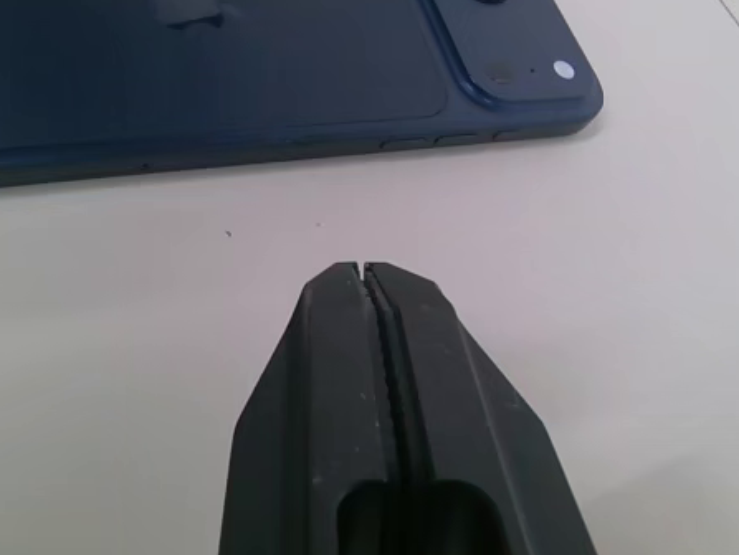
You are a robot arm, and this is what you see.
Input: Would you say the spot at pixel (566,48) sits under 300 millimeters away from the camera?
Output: yes
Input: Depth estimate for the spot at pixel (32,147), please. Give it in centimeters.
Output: 14.7 centimeters
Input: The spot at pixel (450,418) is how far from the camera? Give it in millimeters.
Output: 64 millimeters
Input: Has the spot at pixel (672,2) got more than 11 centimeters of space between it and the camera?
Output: yes
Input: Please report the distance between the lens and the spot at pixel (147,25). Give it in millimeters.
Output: 172 millimeters
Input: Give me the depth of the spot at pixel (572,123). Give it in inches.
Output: 8.6 inches
